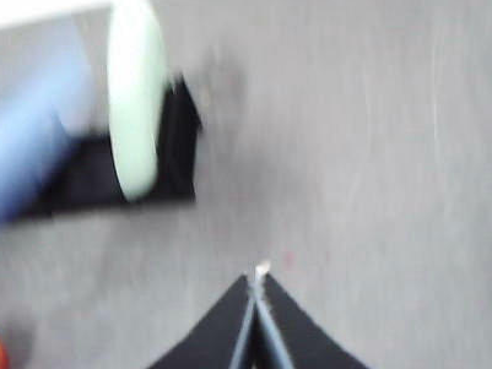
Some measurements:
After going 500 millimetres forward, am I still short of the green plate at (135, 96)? no
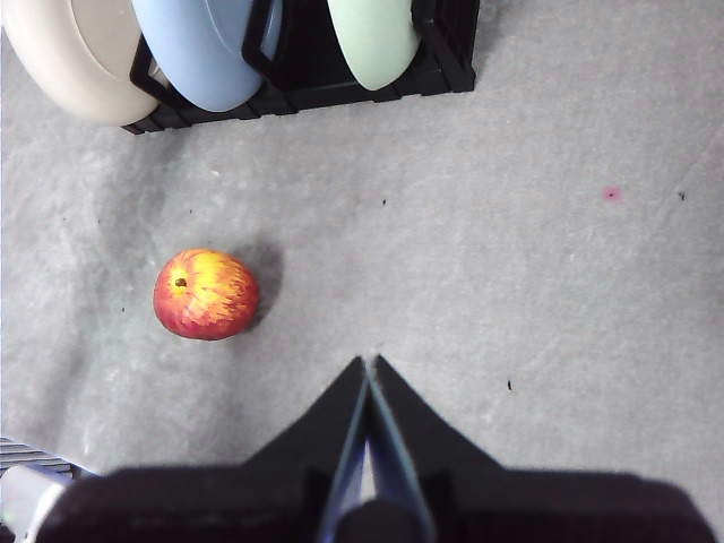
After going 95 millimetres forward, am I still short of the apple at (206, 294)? yes
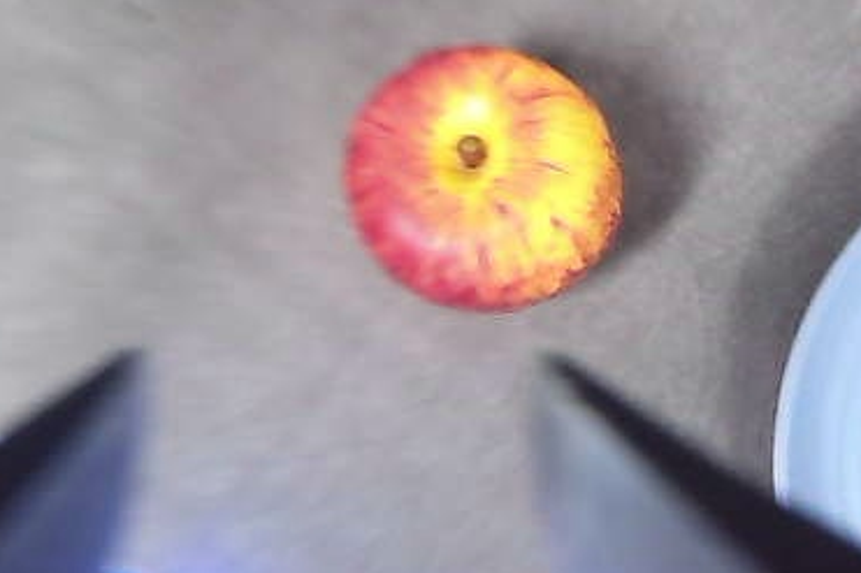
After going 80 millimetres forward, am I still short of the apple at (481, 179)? yes
